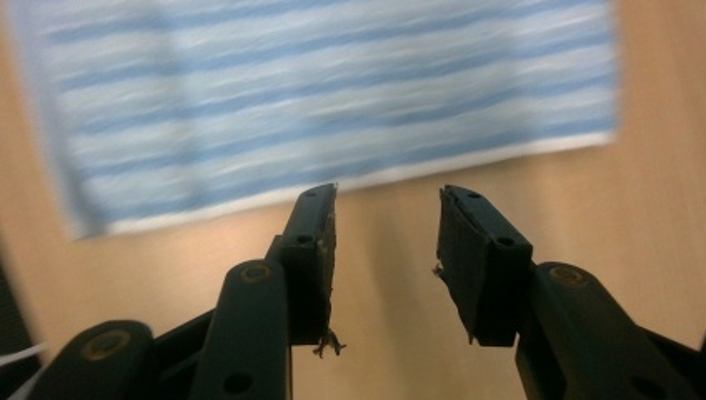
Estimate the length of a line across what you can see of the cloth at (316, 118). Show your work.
Real size ≈ 26.9 cm
Endpoints: (37, 118), (615, 118)
Apparent size = 615 - 37 = 578 px
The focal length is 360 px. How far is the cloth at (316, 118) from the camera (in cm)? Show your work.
Depth = focal length × real size / apparent size = 360 × 26.9 / 578 = 16.8 cm
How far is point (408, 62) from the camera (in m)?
0.168
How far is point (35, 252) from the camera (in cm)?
16.2
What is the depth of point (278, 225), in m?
0.170
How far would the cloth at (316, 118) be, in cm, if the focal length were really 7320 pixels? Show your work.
Depth = focal length × real size / apparent size = 7320 × 26.9 / 578 = 340.7 cm
